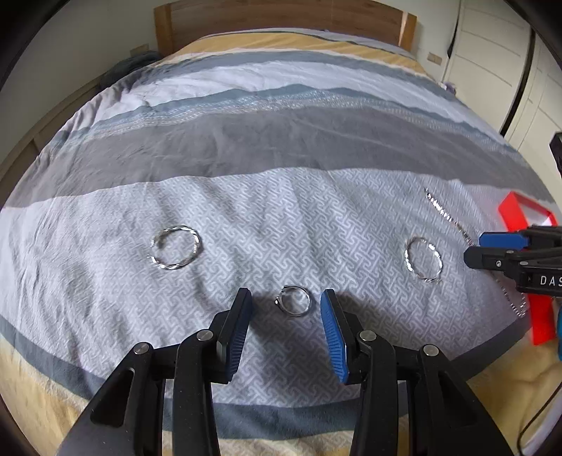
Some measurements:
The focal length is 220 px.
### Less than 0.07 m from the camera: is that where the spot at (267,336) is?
No.

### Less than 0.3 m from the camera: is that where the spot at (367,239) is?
Yes.

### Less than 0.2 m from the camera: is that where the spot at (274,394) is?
Yes.

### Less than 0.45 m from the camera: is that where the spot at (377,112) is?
Yes.

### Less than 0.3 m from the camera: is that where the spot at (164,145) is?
Yes.

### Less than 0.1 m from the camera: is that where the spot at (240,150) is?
No.

